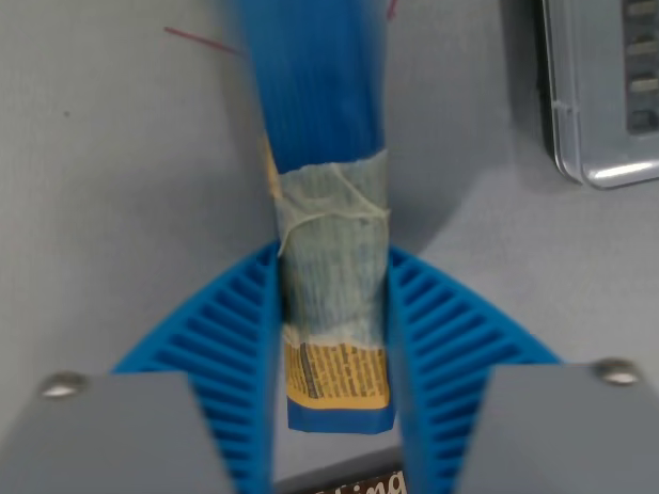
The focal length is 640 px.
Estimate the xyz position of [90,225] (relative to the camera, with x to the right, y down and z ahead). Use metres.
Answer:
(-0.074, -0.007, 0.200)

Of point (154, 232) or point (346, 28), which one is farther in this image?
point (154, 232)

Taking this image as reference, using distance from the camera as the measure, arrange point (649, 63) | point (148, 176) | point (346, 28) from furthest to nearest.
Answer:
point (148, 176), point (649, 63), point (346, 28)

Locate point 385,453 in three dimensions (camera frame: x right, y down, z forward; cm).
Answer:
(2.0, 7.6, 23.6)

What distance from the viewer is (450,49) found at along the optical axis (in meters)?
0.182

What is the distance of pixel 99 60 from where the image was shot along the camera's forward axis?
0.181 meters

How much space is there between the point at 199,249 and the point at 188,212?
12mm

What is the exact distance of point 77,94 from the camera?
18.5 cm

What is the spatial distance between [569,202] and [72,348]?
168 millimetres

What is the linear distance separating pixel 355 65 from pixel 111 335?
12.7cm

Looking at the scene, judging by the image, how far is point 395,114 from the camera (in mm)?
189

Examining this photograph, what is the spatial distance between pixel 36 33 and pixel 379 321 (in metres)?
0.121

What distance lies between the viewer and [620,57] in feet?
0.555

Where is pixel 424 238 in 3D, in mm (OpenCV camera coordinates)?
(30, -3, 204)

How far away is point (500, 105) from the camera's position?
18.8cm

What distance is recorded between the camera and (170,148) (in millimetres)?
191

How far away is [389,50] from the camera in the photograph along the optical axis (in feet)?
0.596

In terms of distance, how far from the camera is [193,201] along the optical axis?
19.8 cm

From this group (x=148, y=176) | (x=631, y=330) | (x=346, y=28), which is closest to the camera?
(x=346, y=28)

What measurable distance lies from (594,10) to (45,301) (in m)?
0.182

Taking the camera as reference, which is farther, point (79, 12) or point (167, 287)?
point (167, 287)

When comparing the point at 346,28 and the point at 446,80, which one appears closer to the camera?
the point at 346,28

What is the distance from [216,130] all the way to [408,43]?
2.37 inches
